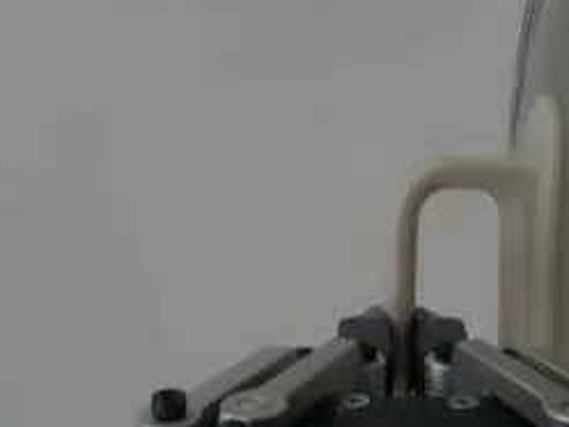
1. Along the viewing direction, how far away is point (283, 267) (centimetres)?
53 centimetres
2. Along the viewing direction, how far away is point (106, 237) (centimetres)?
53 centimetres
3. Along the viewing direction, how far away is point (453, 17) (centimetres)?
53 centimetres
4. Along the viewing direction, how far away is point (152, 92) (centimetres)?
53 centimetres
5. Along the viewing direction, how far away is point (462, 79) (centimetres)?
53 centimetres
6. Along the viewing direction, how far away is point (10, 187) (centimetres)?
53 centimetres
